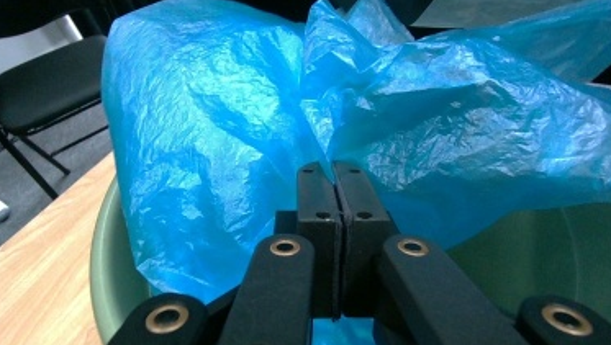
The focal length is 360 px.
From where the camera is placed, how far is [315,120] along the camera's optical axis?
128 millimetres

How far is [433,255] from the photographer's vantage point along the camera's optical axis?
7.1cm

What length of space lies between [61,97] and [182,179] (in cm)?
106.7

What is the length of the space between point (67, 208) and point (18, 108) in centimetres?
74.7

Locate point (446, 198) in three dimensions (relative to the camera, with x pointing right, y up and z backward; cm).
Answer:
(4.8, -0.9, -12.2)

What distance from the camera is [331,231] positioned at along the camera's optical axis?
80 mm

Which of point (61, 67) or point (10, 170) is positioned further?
point (10, 170)

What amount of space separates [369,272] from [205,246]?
6.2 cm

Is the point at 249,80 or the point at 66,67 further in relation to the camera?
the point at 66,67

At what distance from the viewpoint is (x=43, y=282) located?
0.365m

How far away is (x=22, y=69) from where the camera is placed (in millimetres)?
1102

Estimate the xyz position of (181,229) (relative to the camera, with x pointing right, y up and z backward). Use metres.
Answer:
(-0.044, -0.020, -0.122)

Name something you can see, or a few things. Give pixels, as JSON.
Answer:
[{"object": "bag", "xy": [194, 107]}]

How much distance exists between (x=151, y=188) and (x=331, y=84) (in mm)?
78

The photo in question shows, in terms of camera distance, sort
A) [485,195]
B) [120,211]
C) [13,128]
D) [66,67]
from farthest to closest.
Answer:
[66,67] > [13,128] > [120,211] > [485,195]

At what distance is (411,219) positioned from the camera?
5.03 inches

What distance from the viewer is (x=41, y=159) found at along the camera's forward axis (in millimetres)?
1472

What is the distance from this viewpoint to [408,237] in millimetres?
77
